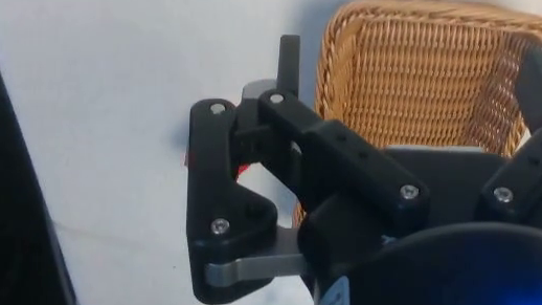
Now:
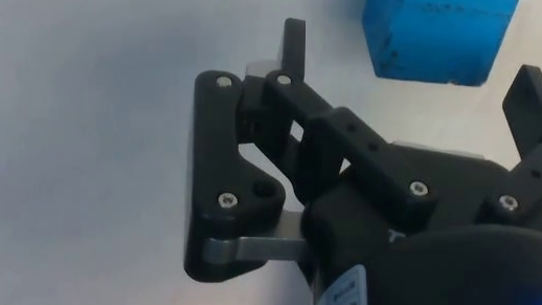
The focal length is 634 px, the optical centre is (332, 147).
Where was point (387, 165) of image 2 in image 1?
moved
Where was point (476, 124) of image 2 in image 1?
out of view
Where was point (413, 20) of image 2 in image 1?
out of view
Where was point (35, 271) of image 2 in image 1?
[111, 68]
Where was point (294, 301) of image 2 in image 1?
[301, 91]
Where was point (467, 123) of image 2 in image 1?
out of view
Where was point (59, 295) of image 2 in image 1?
[129, 89]
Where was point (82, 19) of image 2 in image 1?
out of view
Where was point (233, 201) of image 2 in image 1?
moved
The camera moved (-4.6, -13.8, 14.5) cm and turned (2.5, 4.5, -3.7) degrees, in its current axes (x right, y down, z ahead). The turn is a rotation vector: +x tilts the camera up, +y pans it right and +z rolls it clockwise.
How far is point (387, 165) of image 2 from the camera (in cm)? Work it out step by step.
Same point in image 1: it moved, so can't triangulate
Depth by eye ≈ 14.7 cm
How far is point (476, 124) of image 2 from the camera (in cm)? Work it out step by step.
Same point in image 1: out of view, so can't triangulate
Depth by eye ≈ 35.8 cm
